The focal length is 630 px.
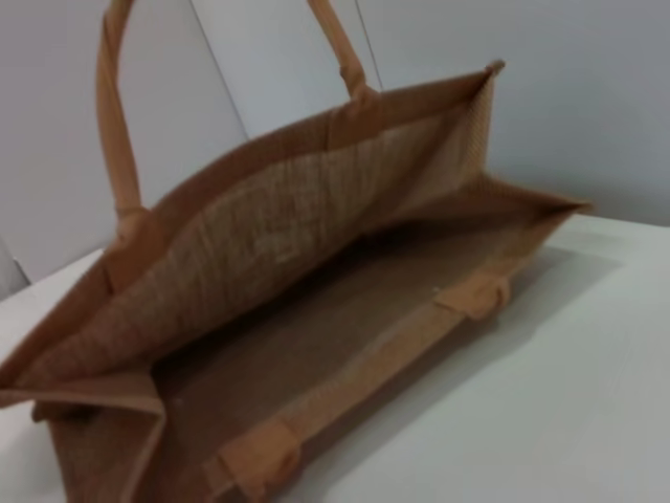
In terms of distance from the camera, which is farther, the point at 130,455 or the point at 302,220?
the point at 302,220

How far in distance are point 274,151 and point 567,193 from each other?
11.11 inches

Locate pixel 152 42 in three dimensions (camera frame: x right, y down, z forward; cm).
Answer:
(-27.6, -30.6, 93.1)

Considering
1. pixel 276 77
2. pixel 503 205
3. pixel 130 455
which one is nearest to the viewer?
pixel 130 455

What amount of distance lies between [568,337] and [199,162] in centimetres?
75.0

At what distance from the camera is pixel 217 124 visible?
3.316 feet

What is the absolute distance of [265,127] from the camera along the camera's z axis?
38.22 inches

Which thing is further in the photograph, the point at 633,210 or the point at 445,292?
the point at 633,210

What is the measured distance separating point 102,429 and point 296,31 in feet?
1.739

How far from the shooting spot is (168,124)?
96.5 centimetres

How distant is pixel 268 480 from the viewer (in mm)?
336

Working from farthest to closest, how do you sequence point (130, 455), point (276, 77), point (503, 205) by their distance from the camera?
point (276, 77)
point (503, 205)
point (130, 455)

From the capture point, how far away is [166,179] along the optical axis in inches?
38.55

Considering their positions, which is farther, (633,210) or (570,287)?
(633,210)

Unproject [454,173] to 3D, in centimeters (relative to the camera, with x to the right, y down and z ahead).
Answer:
(7.9, -5.6, 44.4)

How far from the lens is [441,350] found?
0.408 m

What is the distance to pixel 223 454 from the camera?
36.2cm

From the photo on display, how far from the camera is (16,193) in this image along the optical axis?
2.821 ft

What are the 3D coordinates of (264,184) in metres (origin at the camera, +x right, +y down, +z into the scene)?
(-0.053, -0.046, 0.428)

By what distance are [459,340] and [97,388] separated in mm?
228

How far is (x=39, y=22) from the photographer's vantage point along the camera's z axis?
2.753ft

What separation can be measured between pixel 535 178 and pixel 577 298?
7.67 inches

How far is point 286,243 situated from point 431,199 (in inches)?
4.65
